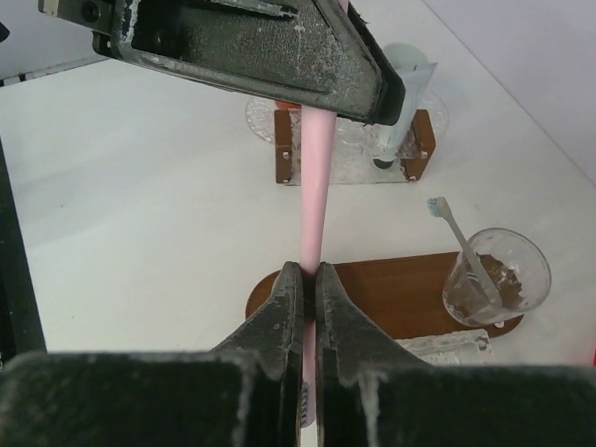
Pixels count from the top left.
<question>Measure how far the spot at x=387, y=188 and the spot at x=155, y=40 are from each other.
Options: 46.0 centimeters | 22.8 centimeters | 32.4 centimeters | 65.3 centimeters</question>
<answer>46.0 centimeters</answer>
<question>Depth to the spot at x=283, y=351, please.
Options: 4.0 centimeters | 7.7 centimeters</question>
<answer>7.7 centimeters</answer>
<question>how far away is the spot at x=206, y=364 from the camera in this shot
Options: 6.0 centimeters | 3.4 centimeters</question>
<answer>3.4 centimeters</answer>
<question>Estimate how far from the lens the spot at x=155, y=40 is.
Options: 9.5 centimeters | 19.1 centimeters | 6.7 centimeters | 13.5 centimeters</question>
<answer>13.5 centimeters</answer>
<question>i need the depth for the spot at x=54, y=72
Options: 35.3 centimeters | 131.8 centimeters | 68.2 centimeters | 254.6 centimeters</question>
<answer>68.2 centimeters</answer>
